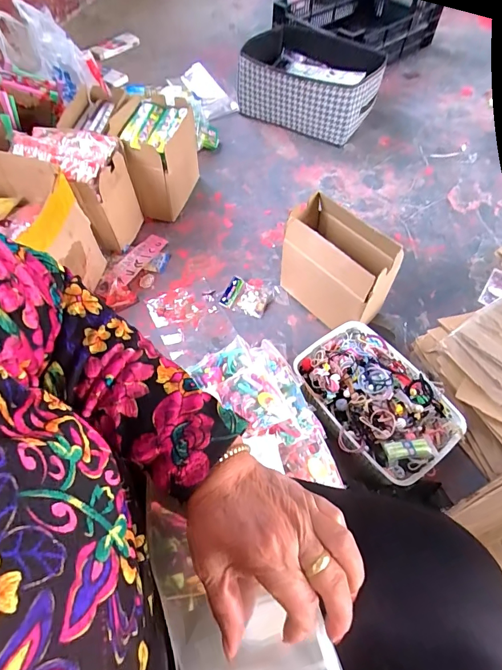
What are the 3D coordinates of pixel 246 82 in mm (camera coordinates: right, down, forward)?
(-15, -791, 1230)

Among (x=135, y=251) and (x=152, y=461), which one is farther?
(x=135, y=251)

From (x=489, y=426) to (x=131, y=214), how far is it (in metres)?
0.955

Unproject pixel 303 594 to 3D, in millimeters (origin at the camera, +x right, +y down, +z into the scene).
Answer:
(32, 156, 235)

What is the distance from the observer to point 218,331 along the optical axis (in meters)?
0.909

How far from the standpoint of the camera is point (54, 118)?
1144mm

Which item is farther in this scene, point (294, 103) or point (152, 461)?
point (294, 103)

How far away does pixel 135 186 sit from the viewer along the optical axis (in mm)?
1014

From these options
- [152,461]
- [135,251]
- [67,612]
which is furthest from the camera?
[135,251]

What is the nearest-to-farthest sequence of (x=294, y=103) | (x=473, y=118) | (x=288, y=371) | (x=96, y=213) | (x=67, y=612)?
(x=67, y=612)
(x=288, y=371)
(x=96, y=213)
(x=294, y=103)
(x=473, y=118)

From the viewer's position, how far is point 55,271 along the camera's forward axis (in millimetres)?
304

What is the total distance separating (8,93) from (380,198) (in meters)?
1.107

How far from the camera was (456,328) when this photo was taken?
2.746 ft

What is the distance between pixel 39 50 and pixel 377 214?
47.53 inches

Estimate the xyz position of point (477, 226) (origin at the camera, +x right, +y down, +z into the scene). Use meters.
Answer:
(0.654, -0.312, 1.132)

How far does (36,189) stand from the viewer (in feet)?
2.956

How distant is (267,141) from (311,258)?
664mm

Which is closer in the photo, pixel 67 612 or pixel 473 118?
pixel 67 612

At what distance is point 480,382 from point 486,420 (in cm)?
7.5

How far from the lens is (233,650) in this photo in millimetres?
250

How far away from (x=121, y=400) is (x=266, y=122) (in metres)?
1.284

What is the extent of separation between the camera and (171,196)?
3.397 feet

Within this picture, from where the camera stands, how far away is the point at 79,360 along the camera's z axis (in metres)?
0.299
